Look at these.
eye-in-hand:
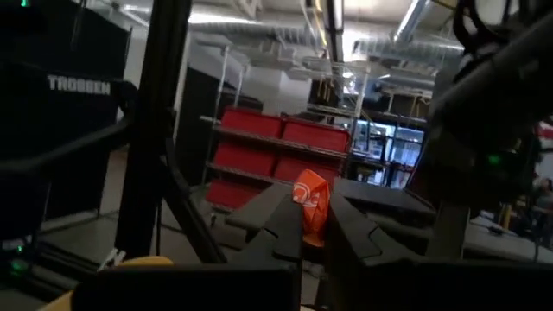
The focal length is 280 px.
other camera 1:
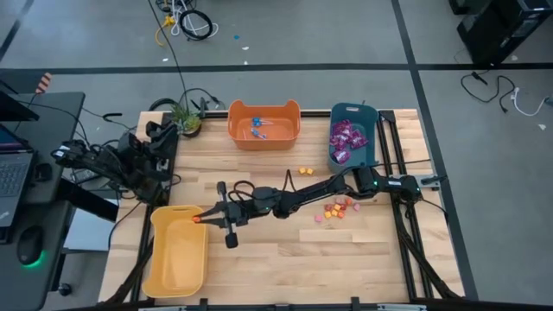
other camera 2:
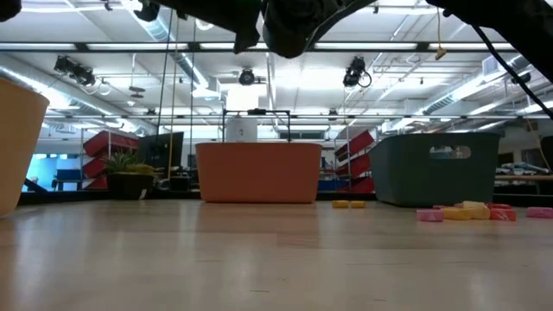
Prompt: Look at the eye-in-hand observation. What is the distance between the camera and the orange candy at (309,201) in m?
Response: ~0.10 metres

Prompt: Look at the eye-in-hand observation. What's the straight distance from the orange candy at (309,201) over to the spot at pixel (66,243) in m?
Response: ~2.48 metres

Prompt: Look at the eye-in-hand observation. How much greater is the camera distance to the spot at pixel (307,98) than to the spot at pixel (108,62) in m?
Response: ~2.07 metres

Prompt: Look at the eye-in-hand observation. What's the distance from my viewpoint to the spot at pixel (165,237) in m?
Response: ~2.18 metres

